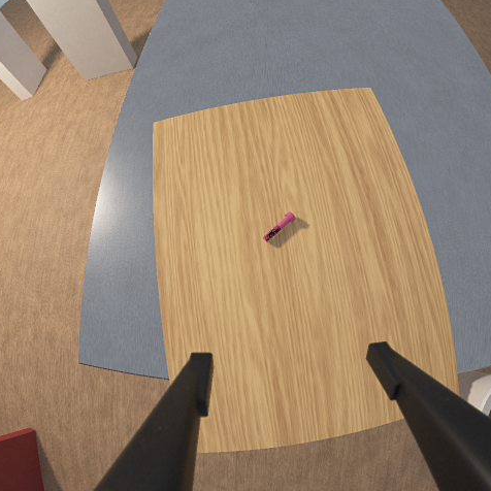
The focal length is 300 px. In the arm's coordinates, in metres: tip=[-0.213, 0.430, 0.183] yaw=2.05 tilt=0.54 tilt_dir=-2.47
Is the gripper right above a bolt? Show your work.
Bolt: pixel (280, 226)
Where the gripper would land: (285, 336)
Error right in the image ≈ 0.001 m
Error up in the image ≈ 0.121 m
Image right, in the arm's axes = (cos(yaw), sin(yaw)) = (cos(2.05), sin(2.05)) = (-0.461, 0.887)
Image up, in the arm's axes = (-sin(yaw), cos(yaw)) = (-0.887, -0.461)
Move = error right · image right + error up · image up = 0.001 · (-0.461, 0.887) + 0.121 · (-0.887, -0.461) = (-0.108, -0.055) m
Goal = tip + move = (-0.213, 0.430) + (-0.108, -0.055) = (-0.321, 0.375) m
Length of the move = √((-0.108)² + (-0.055)²) = 0.121 m
Lined up (within 0.02 m)? 0.121 ≥ 0.02, so no
